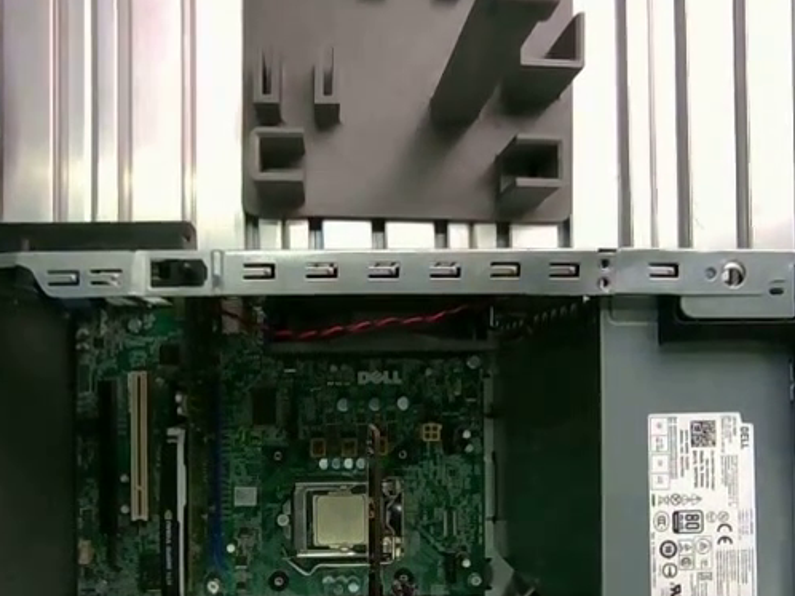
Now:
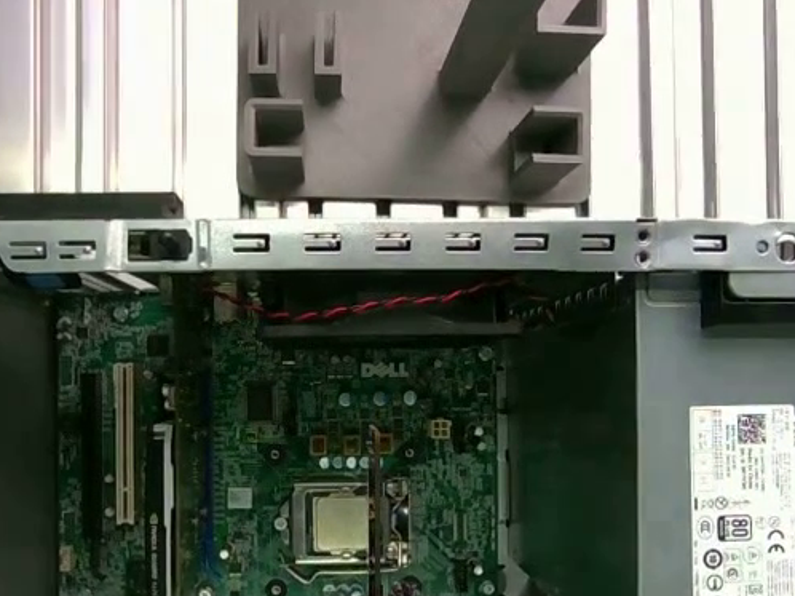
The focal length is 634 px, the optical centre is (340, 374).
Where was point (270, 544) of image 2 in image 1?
[273, 538]
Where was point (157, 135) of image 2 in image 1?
[167, 158]
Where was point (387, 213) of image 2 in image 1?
[381, 231]
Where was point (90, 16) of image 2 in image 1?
[105, 48]
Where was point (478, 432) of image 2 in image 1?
[466, 434]
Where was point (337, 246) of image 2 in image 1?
[334, 274]
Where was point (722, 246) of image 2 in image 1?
[674, 273]
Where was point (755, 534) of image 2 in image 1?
[706, 527]
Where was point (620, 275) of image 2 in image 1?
[587, 297]
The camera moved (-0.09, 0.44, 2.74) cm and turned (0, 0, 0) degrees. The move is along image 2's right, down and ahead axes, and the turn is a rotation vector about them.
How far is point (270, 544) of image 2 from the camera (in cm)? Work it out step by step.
Same point in image 1: (273, 538)
Lens distortion: small
Corrected for the turn = (273, 538) rotated by (0, 0, 0) degrees = (273, 538)
Parallax in y = 538 − 544 = -6 px, too small to triangulate
Depth by eye ≈ 34.9 cm
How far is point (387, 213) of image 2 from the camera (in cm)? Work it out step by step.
Same point in image 1: (381, 231)
Lens distortion: small
Corrected for the turn = (381, 231) rotated by (0, 0, 0) degrees = (381, 231)
Parallax in y = 231 − 213 = 18 px
Pixels from centre = 231 − 374 = -143 px
Depth = (focal length × move down − pixels from centre × move ahead) ÷ parallax = (634 × 0.44 − (-143) × 2.74) ÷ 18 = (278.96 − (-391.82)) ÷ 18 = 670.78 ÷ 18 = 37.3 cm
